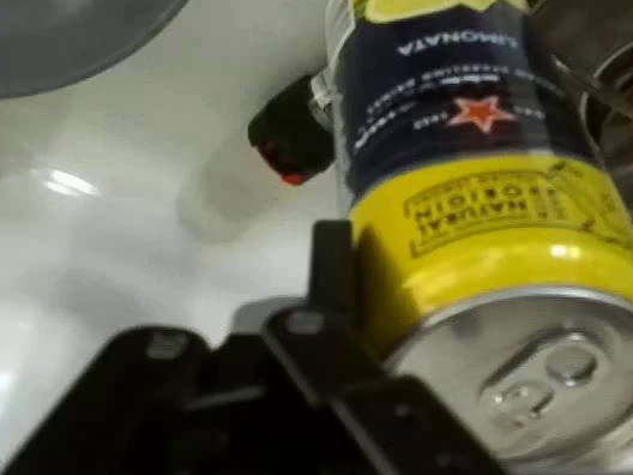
How far does pixel column 12, row 82 lie from the point of view of this shot (metres)?
Answer:
roughly 0.320 meters
What's the camera's distance to pixel column 110, row 434 (metres)?
Answer:
roughly 0.100 meters
Pixel column 148, row 10 — depth (metres)?
Answer:
roughly 0.302 meters
What's the z-distance of pixel column 472, row 119 from the camera (metres)?
Answer:
roughly 0.163 meters
What's the 3D distance pixel column 565, row 246 to pixel column 148, row 10 (metres)?
Answer:
roughly 0.206 meters
For the log: distance between pixel column 240, row 214 and pixel column 110, row 434 (metres)?
Answer:
roughly 0.368 meters
Taking depth into account, what's the distance between pixel column 12, row 82 and pixel column 472, row 119 (metres)?
Answer:
roughly 0.213 meters
